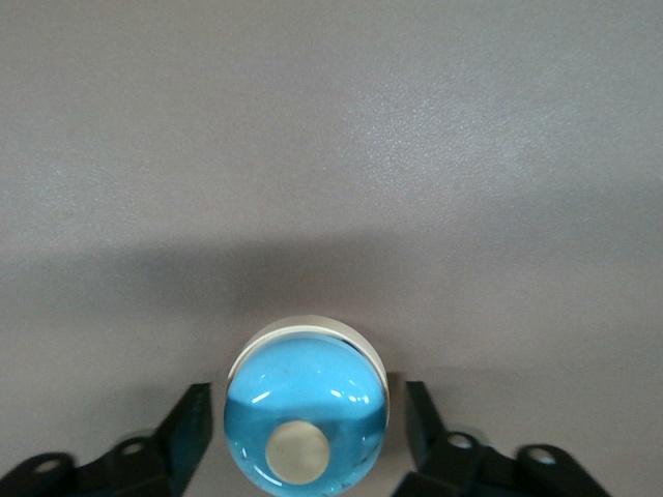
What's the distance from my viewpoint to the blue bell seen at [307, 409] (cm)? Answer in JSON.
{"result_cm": 12.1}

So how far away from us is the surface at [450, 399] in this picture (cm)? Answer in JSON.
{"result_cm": 15.9}

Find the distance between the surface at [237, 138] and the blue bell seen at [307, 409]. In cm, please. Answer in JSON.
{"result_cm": 10.0}

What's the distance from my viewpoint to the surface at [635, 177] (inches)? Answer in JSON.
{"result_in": 5.8}

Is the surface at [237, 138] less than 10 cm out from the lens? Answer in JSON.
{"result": false}

